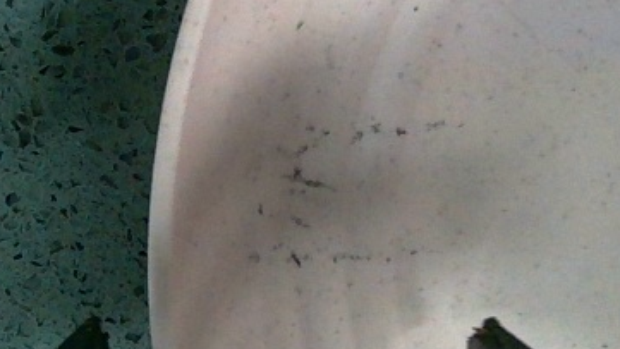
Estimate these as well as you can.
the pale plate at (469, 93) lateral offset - Right 3.1 cm
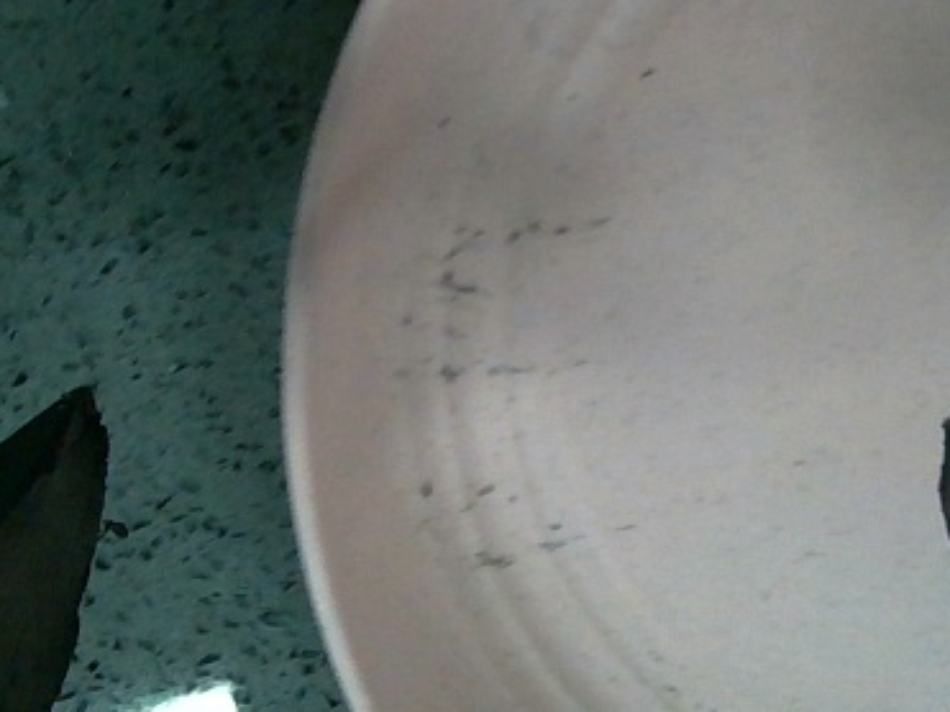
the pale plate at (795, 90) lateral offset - Right 4.5 cm
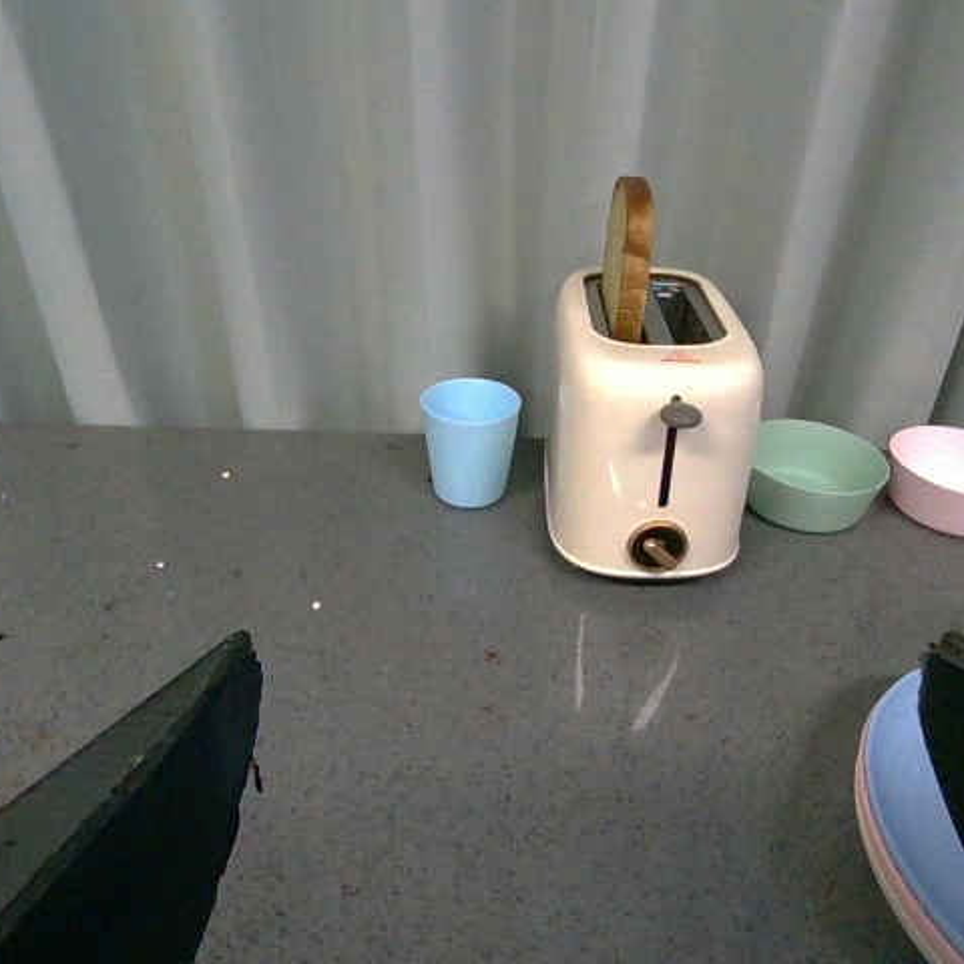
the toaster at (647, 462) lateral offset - Right 7.4 cm
